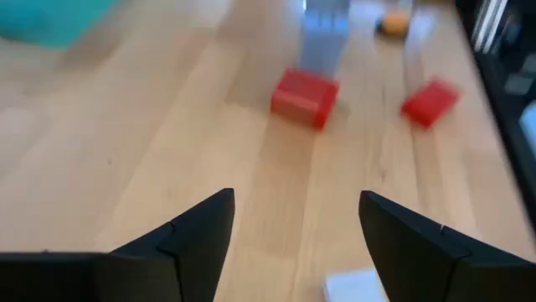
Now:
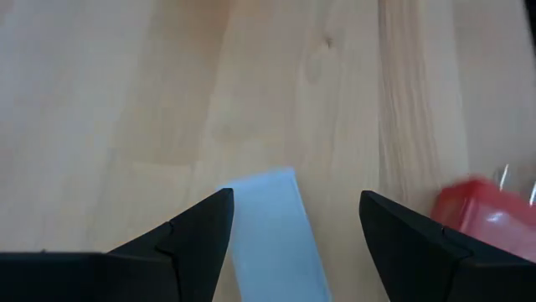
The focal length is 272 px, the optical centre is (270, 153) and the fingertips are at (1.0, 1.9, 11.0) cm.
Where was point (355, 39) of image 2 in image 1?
[400, 174]
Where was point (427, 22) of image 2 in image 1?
[446, 165]
